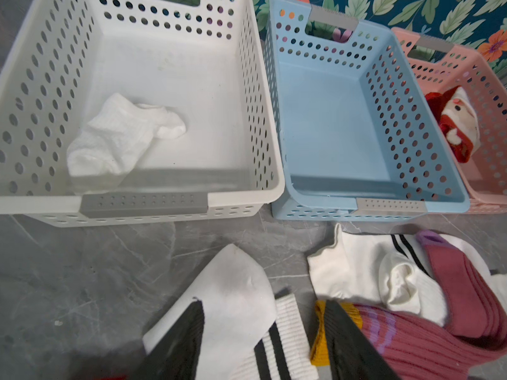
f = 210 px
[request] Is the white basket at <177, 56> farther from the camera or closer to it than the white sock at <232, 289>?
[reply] farther
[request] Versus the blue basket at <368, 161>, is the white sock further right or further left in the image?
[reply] left
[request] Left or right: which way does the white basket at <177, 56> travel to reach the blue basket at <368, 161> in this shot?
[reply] right
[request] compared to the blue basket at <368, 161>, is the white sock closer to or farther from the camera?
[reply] closer
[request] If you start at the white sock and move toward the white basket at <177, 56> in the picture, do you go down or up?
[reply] up
